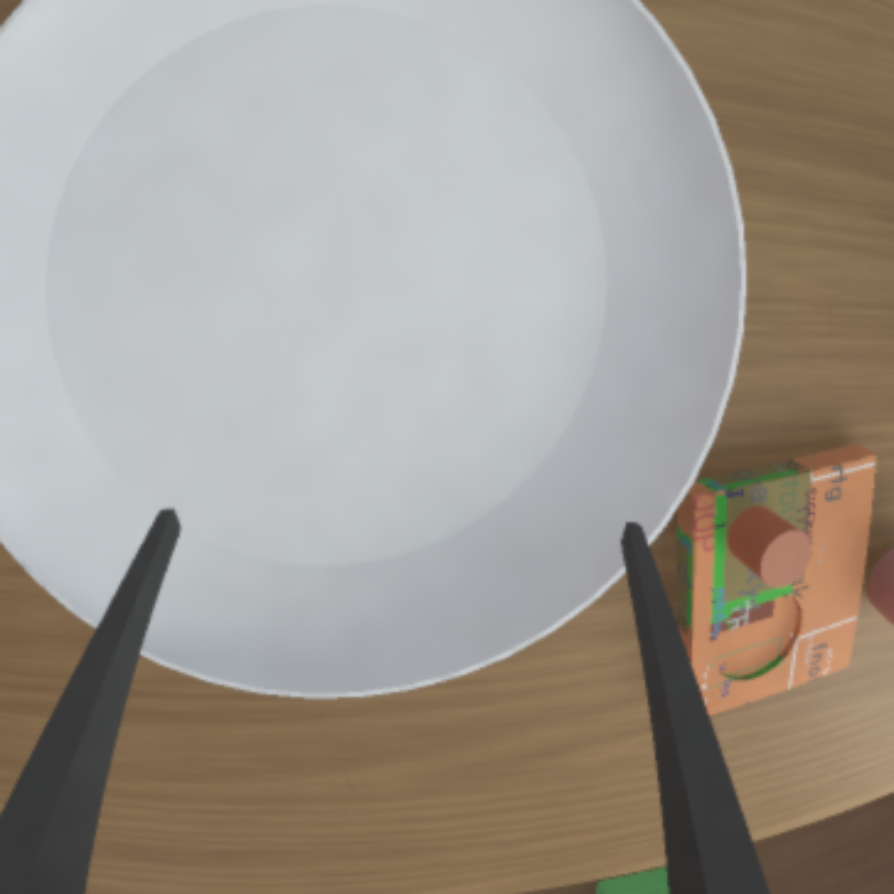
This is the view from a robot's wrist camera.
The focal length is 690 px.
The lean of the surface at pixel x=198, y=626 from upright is 57°.
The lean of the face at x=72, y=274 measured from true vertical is 90°.
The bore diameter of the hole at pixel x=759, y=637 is 1.5 inches.
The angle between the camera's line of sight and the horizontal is 72°.
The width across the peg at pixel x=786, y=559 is 0.8 inches.
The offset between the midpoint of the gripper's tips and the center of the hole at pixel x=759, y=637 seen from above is 5.9 inches.
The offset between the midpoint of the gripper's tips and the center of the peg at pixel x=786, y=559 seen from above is 4.8 inches.
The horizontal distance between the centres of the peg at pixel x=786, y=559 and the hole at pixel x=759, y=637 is 1.7 inches.
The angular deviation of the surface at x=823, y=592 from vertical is 90°.
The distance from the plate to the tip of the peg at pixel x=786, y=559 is 0.8 inches.
